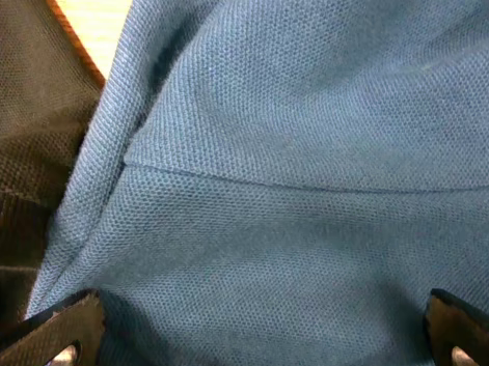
you're the gripper. is the deep-blue garment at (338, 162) less than 60 millimetres from your fingertips? Answer: yes
